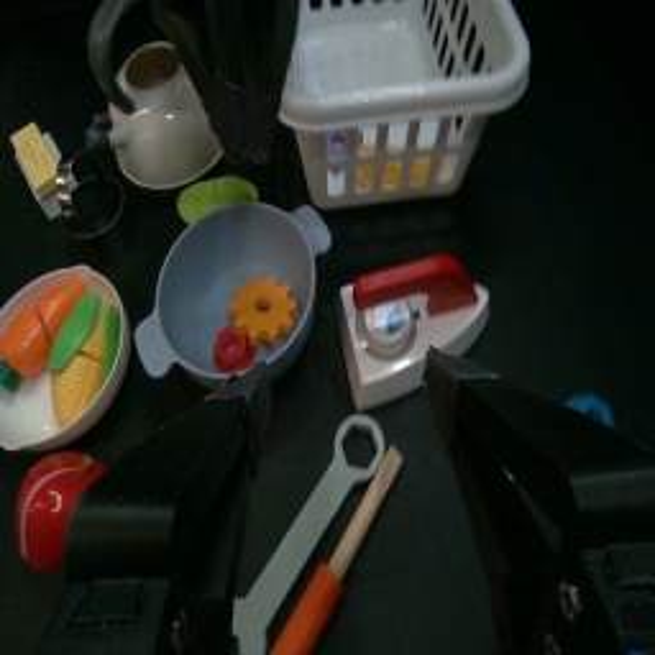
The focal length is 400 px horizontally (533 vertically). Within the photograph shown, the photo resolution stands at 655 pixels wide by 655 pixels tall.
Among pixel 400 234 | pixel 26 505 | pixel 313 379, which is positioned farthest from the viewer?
pixel 400 234

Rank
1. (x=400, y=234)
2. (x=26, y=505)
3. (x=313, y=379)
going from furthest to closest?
(x=400, y=234) > (x=313, y=379) > (x=26, y=505)

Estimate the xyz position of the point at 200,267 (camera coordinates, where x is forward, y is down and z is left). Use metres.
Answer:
(0.351, -0.038, 0.113)

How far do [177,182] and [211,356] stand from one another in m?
0.164

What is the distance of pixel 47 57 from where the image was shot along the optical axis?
1.785 feet

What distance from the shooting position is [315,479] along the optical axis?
0.300 metres

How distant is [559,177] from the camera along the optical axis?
0.425m

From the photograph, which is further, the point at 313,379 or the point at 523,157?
the point at 523,157

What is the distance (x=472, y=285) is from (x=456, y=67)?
0.718ft

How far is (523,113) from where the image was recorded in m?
0.471

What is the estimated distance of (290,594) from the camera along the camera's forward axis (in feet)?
0.880

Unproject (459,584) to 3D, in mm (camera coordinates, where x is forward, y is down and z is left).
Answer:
(267, 130, -87)

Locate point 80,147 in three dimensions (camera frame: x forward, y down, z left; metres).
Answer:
(0.462, -0.155, 0.289)

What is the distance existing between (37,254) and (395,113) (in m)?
0.361

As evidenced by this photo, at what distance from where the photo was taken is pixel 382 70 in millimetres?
507

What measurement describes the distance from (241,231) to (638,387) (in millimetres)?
347

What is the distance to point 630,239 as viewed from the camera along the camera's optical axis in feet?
1.273

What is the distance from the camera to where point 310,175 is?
37.4 cm

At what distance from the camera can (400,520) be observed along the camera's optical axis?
0.285 meters

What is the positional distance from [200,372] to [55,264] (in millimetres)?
217

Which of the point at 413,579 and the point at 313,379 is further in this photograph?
the point at 313,379

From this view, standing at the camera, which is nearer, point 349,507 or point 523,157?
point 349,507

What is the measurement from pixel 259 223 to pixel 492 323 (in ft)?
0.707
